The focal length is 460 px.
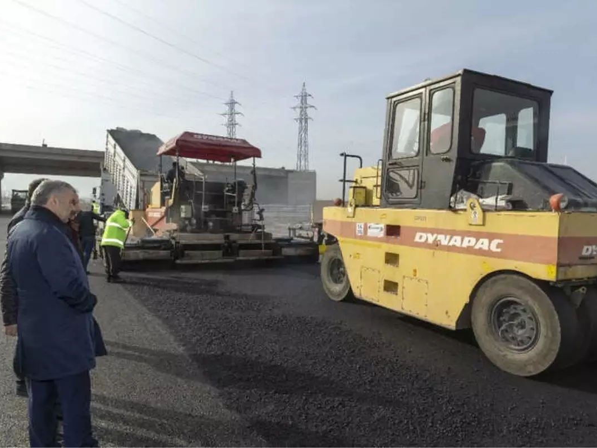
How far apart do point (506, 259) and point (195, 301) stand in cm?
434

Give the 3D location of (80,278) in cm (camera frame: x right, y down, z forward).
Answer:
(-115, 29, 246)

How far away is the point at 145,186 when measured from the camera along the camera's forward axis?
14134 mm

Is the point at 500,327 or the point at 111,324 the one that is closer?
the point at 500,327

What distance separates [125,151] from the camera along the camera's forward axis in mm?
17938

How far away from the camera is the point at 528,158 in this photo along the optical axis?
17.5 feet

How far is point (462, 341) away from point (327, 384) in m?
2.01

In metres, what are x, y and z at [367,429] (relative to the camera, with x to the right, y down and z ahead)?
(0.45, 1.35, 3.03)

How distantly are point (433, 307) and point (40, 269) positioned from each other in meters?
3.63

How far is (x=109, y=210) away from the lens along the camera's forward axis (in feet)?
50.5

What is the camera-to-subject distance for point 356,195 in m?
7.36

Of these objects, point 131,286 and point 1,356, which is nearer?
point 1,356

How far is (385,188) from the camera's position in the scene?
5813 millimetres

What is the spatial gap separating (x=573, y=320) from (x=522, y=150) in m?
2.26

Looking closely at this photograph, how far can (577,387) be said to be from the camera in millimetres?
3837

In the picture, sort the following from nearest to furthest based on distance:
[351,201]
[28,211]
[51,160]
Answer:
[28,211] → [351,201] → [51,160]

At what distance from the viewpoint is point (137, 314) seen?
19.6 ft

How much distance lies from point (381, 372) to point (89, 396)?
2406mm

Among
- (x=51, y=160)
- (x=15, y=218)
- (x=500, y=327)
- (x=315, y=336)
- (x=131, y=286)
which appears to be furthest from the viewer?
(x=51, y=160)

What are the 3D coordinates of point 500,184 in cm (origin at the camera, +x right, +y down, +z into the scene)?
(199, -39, 452)

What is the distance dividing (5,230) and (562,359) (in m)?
22.4

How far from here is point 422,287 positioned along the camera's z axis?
4.85 m

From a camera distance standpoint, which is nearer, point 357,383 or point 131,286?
point 357,383
